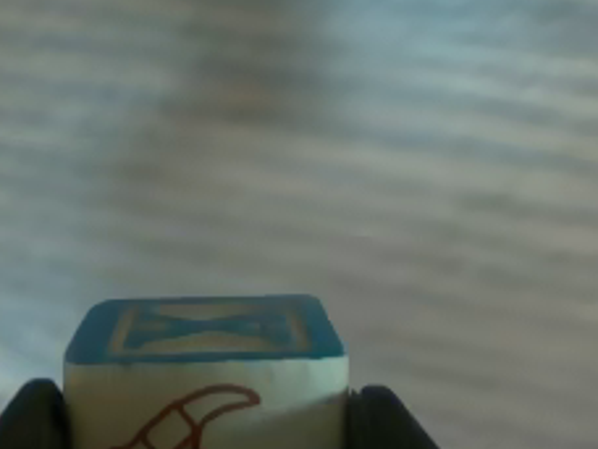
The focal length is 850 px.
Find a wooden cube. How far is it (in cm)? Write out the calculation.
Position in the image: (205, 379)
Edges: (74, 445), (342, 445)
Span in the image = 342 − 74 = 268 px
Physical span ≈ 2.6 cm
Depth = focal length × physical span / span in the image = 850 × 2.6 / 268 = 8.2 cm
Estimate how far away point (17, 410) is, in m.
0.084
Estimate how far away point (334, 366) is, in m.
0.084
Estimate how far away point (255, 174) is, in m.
0.171
